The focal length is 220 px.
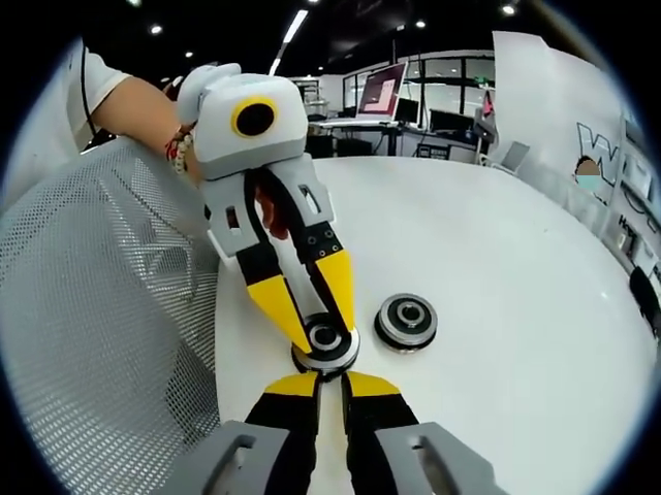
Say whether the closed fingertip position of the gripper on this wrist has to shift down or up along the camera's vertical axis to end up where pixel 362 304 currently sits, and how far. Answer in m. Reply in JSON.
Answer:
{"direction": "up", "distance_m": 0.029}

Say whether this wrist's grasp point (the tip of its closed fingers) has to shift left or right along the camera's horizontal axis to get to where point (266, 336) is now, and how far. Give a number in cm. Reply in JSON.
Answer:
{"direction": "left", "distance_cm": 5.2}

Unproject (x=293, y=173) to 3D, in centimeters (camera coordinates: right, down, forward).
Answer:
(-2.7, -6.4, 14.4)

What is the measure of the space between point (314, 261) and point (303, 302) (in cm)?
5.6

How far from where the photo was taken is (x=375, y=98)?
63.7cm

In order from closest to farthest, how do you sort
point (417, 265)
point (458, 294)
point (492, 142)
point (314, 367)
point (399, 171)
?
1. point (314, 367)
2. point (458, 294)
3. point (417, 265)
4. point (399, 171)
5. point (492, 142)

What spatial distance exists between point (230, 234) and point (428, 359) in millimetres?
156

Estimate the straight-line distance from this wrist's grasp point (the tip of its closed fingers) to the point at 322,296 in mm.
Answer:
45

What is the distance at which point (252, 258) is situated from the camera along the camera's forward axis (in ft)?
0.397

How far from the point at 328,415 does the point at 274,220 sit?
0.486ft

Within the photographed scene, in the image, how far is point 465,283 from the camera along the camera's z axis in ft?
0.624

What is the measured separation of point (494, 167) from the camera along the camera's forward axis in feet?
4.546

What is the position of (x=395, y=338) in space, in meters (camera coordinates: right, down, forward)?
(0.040, 0.048, 0.131)

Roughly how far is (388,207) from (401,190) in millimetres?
91

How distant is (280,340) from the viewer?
14.6cm

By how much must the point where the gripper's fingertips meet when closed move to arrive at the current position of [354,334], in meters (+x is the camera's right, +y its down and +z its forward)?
(0.010, -0.018, 0.006)

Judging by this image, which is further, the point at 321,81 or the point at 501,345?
the point at 321,81

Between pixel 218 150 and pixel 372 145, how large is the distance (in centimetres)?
233.8

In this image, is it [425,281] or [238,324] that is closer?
[238,324]

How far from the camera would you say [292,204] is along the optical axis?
139 mm

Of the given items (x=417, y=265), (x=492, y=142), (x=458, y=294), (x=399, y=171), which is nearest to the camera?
(x=458, y=294)

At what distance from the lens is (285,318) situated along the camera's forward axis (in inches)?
4.62

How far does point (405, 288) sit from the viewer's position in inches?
7.32

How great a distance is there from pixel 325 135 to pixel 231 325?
3268 mm

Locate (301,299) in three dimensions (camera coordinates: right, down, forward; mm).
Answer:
(-26, 29, 176)

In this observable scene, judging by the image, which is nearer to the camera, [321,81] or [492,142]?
[492,142]

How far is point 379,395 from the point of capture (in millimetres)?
79
